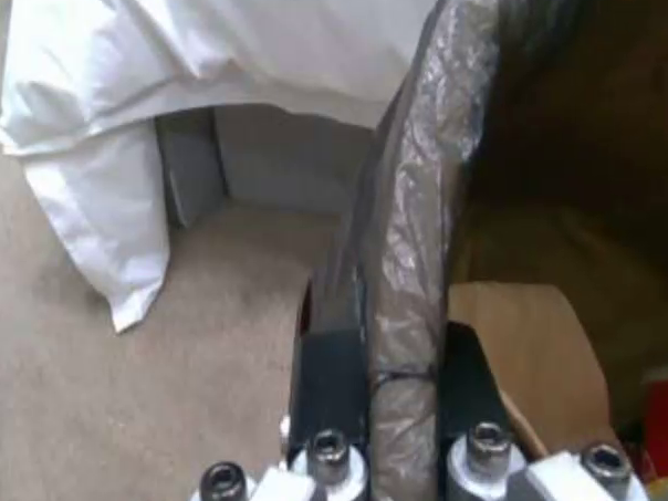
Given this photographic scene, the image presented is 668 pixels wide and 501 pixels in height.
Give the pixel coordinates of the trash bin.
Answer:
(420, 171)

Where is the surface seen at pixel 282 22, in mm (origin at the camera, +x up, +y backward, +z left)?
(183, -590, 56)

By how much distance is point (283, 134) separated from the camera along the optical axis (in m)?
0.788

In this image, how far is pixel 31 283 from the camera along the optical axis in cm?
79.6

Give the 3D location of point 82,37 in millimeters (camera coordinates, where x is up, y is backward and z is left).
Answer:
(176, -599, 277)

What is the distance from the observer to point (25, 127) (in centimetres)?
63.4

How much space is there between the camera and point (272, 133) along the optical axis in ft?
2.588

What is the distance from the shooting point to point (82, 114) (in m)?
0.625

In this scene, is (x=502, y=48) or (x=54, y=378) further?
(x=54, y=378)

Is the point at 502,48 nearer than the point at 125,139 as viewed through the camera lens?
Yes

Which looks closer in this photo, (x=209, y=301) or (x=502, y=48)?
(x=502, y=48)

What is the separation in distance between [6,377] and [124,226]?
0.704 ft

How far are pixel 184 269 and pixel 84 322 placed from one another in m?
0.149

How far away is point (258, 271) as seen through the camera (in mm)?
808

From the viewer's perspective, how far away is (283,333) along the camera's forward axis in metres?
0.743

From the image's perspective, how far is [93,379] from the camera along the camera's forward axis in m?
0.696

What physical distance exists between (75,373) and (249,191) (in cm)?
32.5

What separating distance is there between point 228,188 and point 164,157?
4.94 inches
